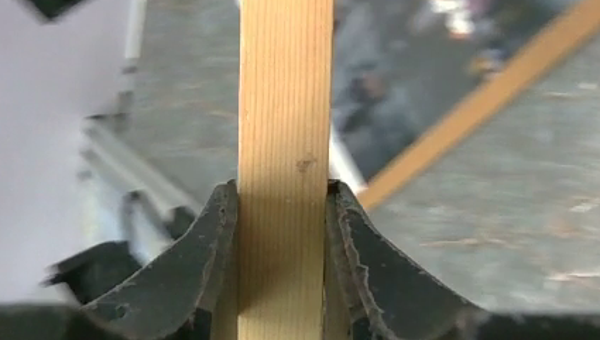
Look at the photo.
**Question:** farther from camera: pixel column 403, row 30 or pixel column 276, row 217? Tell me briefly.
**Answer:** The more distant is pixel column 403, row 30.

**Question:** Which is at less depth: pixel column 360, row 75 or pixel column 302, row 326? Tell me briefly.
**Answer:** Pixel column 302, row 326.

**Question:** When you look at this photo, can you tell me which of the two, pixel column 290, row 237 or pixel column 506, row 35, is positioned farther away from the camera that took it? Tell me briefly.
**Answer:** Pixel column 506, row 35 is the farther one.

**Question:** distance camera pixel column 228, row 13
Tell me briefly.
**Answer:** Pixel column 228, row 13 sits about 52.0 cm away.

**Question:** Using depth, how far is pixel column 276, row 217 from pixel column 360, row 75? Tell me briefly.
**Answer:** Estimated: 30.1 cm.

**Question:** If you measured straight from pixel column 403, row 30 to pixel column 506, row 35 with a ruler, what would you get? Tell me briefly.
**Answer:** I get 7.2 cm.

